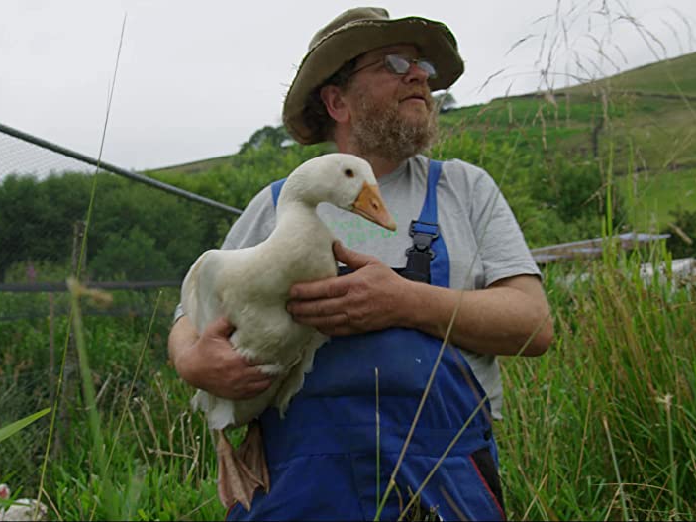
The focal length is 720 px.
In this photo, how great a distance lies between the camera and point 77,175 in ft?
13.1

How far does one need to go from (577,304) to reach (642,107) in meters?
0.94

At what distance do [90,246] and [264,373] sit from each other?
2774mm

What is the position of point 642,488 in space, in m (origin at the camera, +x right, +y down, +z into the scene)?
(0.95, 0.74, 2.42)

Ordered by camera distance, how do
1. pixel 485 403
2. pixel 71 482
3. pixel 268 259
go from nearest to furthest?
1. pixel 268 259
2. pixel 485 403
3. pixel 71 482

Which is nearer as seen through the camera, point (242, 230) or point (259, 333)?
point (259, 333)

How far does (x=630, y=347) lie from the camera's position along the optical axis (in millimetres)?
2407

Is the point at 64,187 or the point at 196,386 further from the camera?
the point at 64,187

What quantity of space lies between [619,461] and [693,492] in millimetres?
234

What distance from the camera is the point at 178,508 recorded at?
299cm

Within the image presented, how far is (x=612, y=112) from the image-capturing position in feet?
7.20

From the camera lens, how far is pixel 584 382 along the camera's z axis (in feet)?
8.88

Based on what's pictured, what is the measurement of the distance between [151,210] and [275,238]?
126 inches

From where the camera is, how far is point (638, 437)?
7.88 ft

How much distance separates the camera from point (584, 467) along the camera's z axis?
2604 millimetres

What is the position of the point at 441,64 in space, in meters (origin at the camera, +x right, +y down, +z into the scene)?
(0.29, -0.62, 2.33)

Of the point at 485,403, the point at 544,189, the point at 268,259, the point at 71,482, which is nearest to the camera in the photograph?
the point at 268,259

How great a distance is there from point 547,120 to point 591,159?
0.65 m

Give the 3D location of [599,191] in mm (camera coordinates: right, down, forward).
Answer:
(779, -216, 2323)

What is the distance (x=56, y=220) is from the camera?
148 inches

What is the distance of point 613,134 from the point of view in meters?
2.28

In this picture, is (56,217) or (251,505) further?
(56,217)

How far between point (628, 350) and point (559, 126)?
761 millimetres
